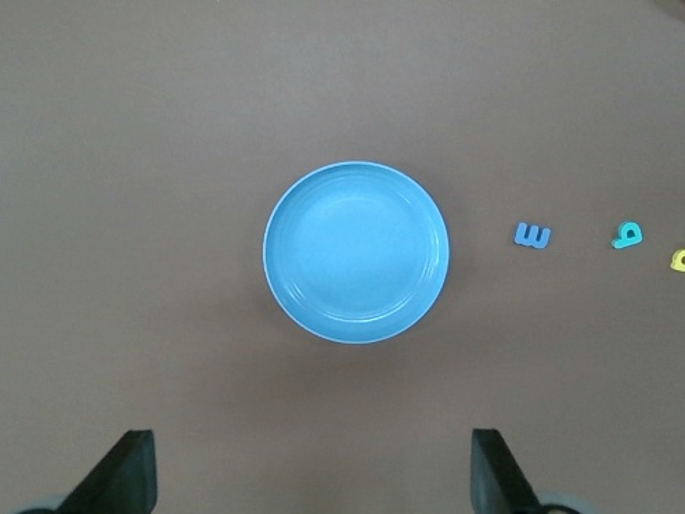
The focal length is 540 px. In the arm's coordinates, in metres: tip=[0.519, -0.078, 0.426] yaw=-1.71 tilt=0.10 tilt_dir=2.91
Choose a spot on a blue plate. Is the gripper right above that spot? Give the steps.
Blue plate: at (354, 236)
Where the gripper would land: (343, 224)
Error right in the picture ≈ 0.012 m
Error up in the picture ≈ -0.013 m
Picture right, in the arm's axes = (cos(yaw), sin(yaw)) = (cos(-1.71), sin(-1.71)) = (-0.139, -0.990)
Picture up, in the arm's axes = (-sin(yaw), cos(yaw)) = (0.990, -0.139)
Move = error right * picture right + error up * picture up = 0.012 * (-0.139, -0.990) + (-0.013) * (0.990, -0.139) = (-0.015, -0.010) m
Goal = tip + move = (0.519, -0.078) + (-0.015, -0.010) = (0.504, -0.088) m
Length of the move = sqrt((-0.015)^2 + (-0.010)^2) = 0.018 m
Lined up (within 0.02 m)? 0.018 < 0.02, so yes
